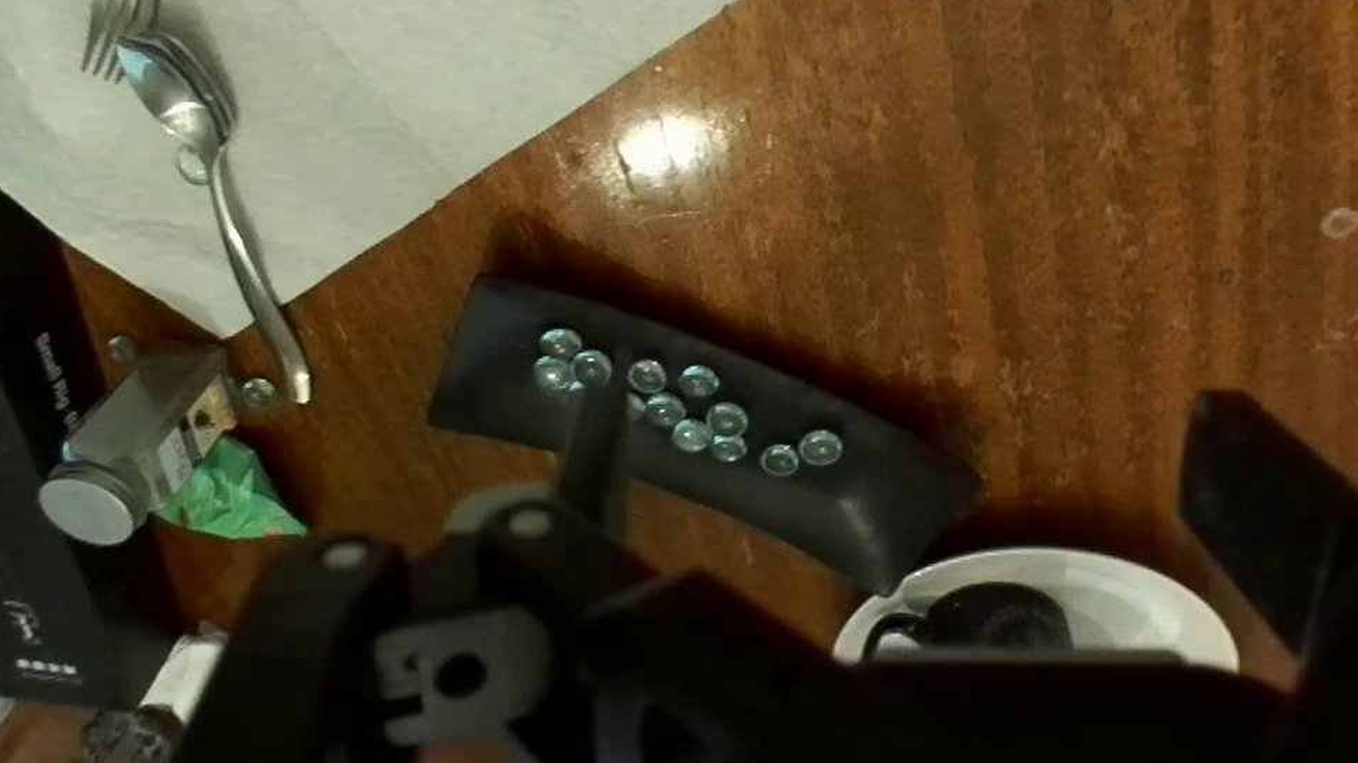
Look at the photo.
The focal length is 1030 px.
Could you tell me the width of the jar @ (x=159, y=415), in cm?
It's about 5 cm across.
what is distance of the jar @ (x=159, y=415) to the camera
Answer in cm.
Close to 49 cm.
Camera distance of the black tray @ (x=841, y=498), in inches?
Roughly 20 in from the viewpoint.
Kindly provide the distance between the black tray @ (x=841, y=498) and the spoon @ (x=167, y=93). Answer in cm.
I'd say 36 cm.
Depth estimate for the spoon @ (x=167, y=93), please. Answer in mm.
That's 437 mm.
